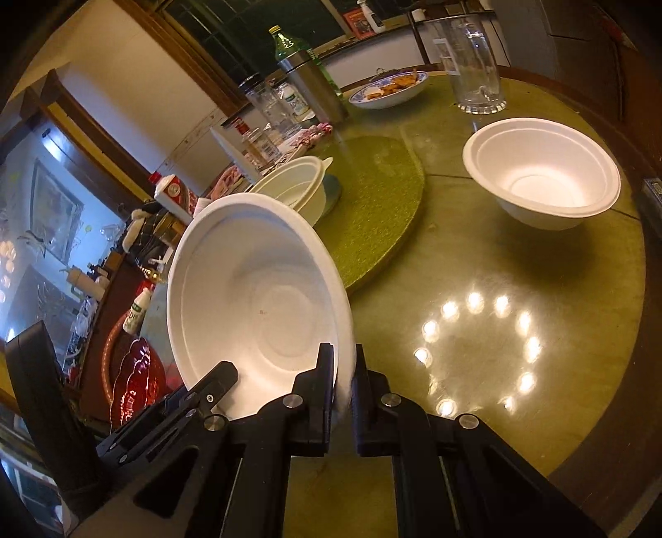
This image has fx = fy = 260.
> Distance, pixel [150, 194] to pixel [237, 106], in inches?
It's about 34.9 inches.
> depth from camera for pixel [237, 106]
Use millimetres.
That's 1287 millimetres.
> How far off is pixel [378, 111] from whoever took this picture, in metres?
It's roughly 0.432 metres from the lens.
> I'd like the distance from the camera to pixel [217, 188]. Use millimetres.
Somewhere near 538 millimetres.
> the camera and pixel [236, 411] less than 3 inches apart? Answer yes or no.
no
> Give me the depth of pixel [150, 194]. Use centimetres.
Roughly 141.5 centimetres from the viewpoint.
